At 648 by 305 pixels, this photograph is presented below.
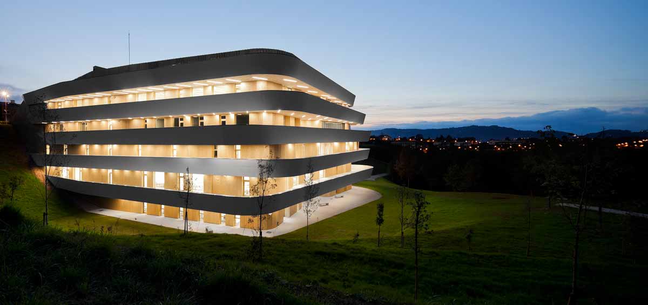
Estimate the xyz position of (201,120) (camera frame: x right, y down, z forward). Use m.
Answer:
(-12.65, -3.35, 32.06)

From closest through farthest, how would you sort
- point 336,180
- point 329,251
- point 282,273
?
point 282,273, point 329,251, point 336,180

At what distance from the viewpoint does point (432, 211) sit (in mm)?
40062

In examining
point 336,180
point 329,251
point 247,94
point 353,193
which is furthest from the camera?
point 353,193

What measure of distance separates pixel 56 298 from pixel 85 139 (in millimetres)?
39143

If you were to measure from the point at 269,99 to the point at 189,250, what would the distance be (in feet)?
47.8

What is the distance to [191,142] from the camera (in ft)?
98.2

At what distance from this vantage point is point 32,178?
133 feet

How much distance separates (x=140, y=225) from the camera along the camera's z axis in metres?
31.5

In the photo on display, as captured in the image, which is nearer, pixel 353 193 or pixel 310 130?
pixel 310 130

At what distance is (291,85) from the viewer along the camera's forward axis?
33.3 m

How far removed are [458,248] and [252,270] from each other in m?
17.0

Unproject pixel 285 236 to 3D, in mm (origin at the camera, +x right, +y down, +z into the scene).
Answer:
(-3424, 7527, 27875)

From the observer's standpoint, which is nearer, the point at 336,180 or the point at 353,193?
the point at 336,180

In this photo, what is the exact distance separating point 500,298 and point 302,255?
1003cm

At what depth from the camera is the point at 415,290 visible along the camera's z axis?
13.4m

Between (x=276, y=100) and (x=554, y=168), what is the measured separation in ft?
68.5

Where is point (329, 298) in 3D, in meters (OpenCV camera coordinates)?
(0.20, 5.07, 10.77)

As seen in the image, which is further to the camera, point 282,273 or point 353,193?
point 353,193

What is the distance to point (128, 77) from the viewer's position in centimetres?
3419

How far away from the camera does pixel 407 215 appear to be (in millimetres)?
34688

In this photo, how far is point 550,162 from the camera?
15.8 metres

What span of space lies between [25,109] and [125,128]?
2714cm
